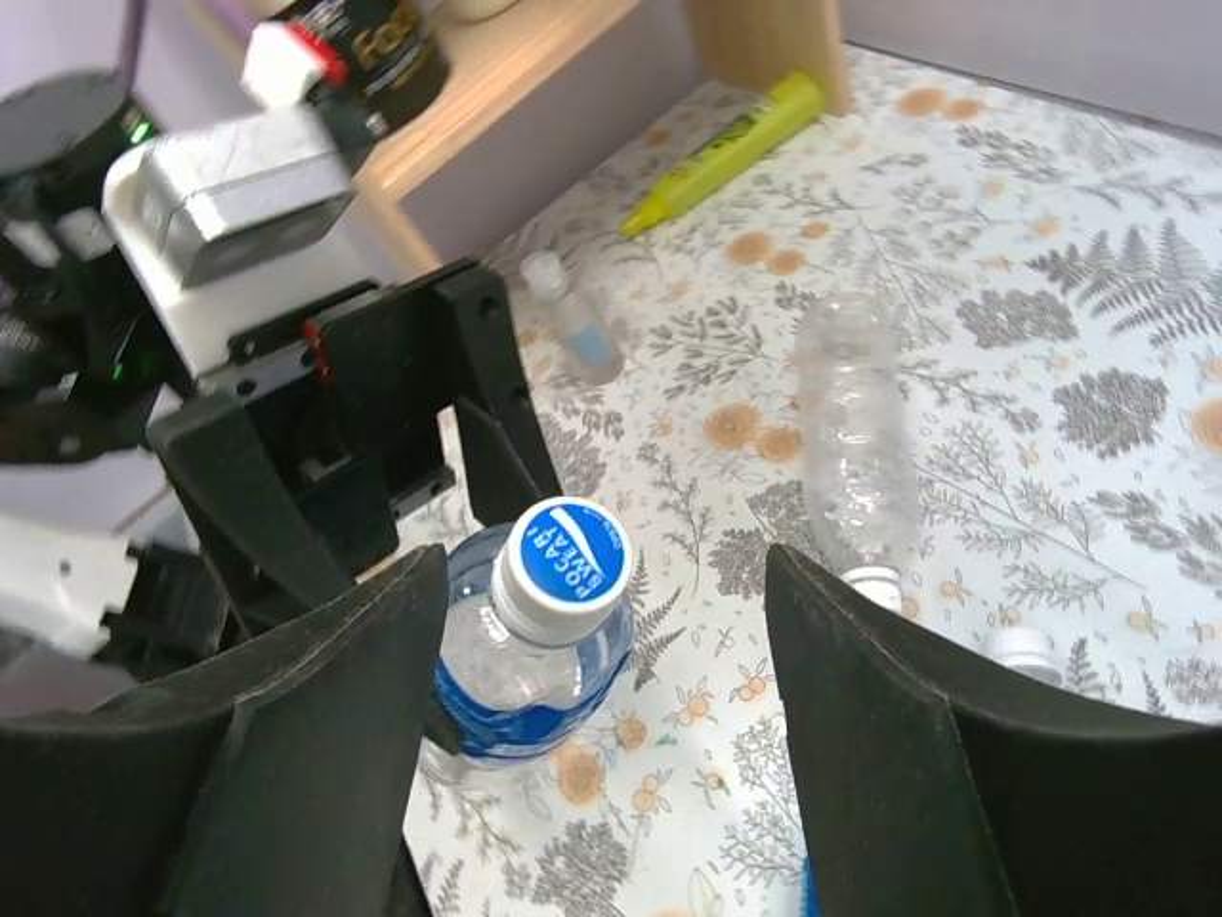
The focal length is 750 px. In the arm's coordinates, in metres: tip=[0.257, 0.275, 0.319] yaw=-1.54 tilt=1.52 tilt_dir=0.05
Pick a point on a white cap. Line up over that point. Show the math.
White cap: at (562, 568)
Spot straight below the gripper: (839, 841)
Offset right in the picture: about -0.018 m
Offset up in the picture: about 0.011 m
Picture right, in the arm's axes = (cos(yaw), sin(yaw)) = (cos(-1.54), sin(-1.54)) = (0.031, -1.000)
Picture up, in the arm's axes = (-sin(yaw), cos(yaw)) = (1.000, 0.031)
Move = offset right * picture right + offset up * picture up = -0.018 * (0.031, -1.000) + 0.011 * (1.000, 0.031) = (0.010, 0.018) m
Target = tip + move = (0.257, 0.275) + (0.010, 0.018) = (0.267, 0.293) m
Length of the move = sqrt(0.010^2 + 0.018^2) = 0.021 m
Lined up to begin with (within 0.02 m)? 0.021 >= 0.02, so no
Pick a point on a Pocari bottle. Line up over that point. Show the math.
Pocari bottle: at (537, 640)
Spot straight below the gripper: (839, 841)
Offset right in the picture: about -0.032 m
Offset up in the picture: about 0.002 m
Picture right, in the arm's axes = (cos(yaw), sin(yaw)) = (cos(-1.54), sin(-1.54)) = (0.031, -1.000)
Picture up, in the arm's axes = (-sin(yaw), cos(yaw)) = (1.000, 0.031)
Move = offset right * picture right + offset up * picture up = -0.032 * (0.031, -1.000) + 0.002 * (1.000, 0.031) = (0.001, 0.032) m
Target = tip + move = (0.257, 0.275) + (0.001, 0.032) = (0.258, 0.307) m
Length of the move = sqrt(0.001^2 + 0.032^2) = 0.032 m
Lined up to begin with (within 0.02 m)? 0.032 >= 0.02, so no
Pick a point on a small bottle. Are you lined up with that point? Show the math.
Small bottle: at (579, 325)
Spot straight below the gripper: (839, 841)
Offset right in the picture: about -0.121 m
Offset up in the picture: about 0.348 m
Picture right, in the arm's axes = (cos(yaw), sin(yaw)) = (cos(-1.54), sin(-1.54)) = (0.031, -1.000)
Picture up, in the arm's axes = (-sin(yaw), cos(yaw)) = (1.000, 0.031)
Move = offset right * picture right + offset up * picture up = -0.121 * (0.031, -1.000) + 0.348 * (1.000, 0.031) = (0.344, 0.132) m
Target = tip + move = (0.257, 0.275) + (0.344, 0.132) = (0.601, 0.407) m
Length of the move = sqrt(0.344^2 + 0.132^2) = 0.368 m
Lined up (within 0.02 m)? 0.368 >= 0.02, so no
